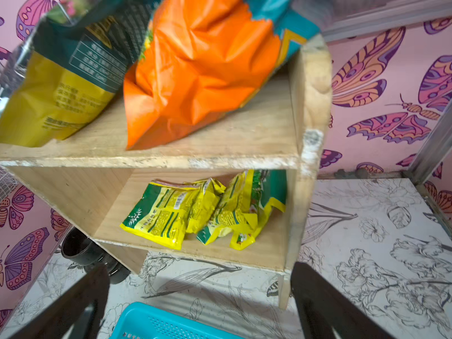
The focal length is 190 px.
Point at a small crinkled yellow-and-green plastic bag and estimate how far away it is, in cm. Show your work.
Pixel: (156, 220)
Edge pixels: (149, 239), (168, 183)
Size in the image = √((168 - 149)² + (239 - 183)²) = 59 px
True size ≈ 12.0 cm
Distance = focal length × true size / size in the image = 190 × 12.0 / 59 = 38.6 cm
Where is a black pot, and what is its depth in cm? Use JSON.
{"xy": [81, 250], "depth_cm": 47.2}
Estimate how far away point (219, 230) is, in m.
0.314
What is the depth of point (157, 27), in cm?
11.6
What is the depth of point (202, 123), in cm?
15.3
